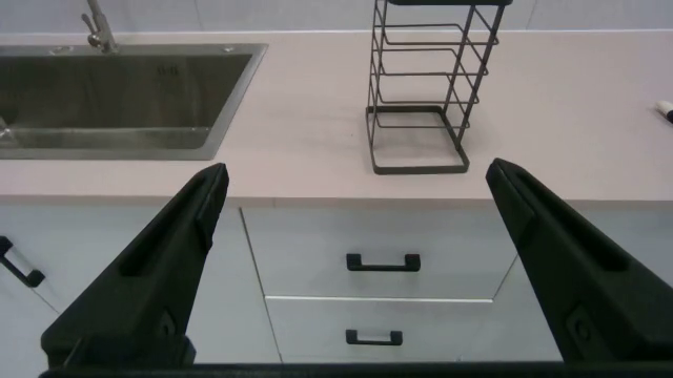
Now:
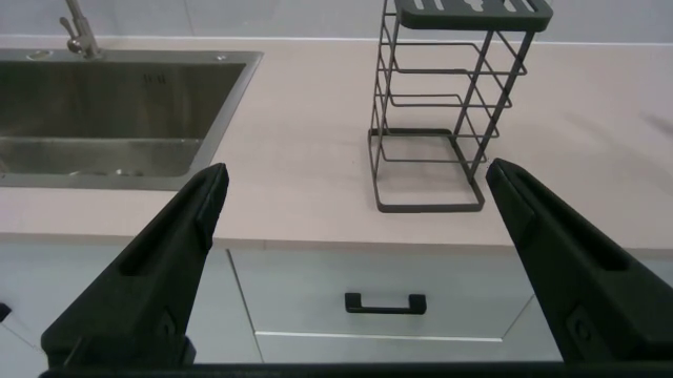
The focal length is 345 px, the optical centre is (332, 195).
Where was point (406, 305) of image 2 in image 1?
[402, 263]
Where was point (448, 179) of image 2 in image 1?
[437, 145]
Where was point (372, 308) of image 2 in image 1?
[371, 265]
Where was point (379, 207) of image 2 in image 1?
[375, 170]
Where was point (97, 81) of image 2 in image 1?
[113, 73]
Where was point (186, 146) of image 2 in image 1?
[197, 133]
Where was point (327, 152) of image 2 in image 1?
[328, 127]
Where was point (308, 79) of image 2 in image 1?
[310, 66]
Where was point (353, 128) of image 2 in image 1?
[351, 107]
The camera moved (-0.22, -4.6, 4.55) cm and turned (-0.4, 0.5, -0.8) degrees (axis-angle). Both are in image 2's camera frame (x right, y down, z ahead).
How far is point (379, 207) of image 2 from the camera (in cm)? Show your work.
Same point in image 1: (375, 170)
Lens distortion: small
Without the rotation = (375, 170) rotated by (0.4, -0.5, 0.8) degrees = (372, 168)
Disparity in y = 168 - 207 = -39 px
Pixels from centre = 168 - 195 = -27 px
Depth = (focal length * move down - pixels from centre * move ahead) / disparity = (345 * (-4.6) - (-27) * 4.55) / (-39) = (-1587 - (-122.85)) / (-39) = -1464.15 / (-39) = 37.5 cm
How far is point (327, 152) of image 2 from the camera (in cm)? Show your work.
Same point in image 1: (328, 127)
Lens distortion: small
Without the rotation = (328, 127) rotated by (0.4, -0.5, 0.8) degrees = (326, 124)
Disparity in y = 124 - 152 = -28 px
Pixels from centre = 124 - 195 = -71 px
Depth = (focal length * move down - pixels from centre * move ahead) / disparity = (345 * (-4.6) - (-71) * 4.55) / (-28) = (-1587 - (-323.05)) / (-28) = -1263.95 / (-28) = 45.1 cm
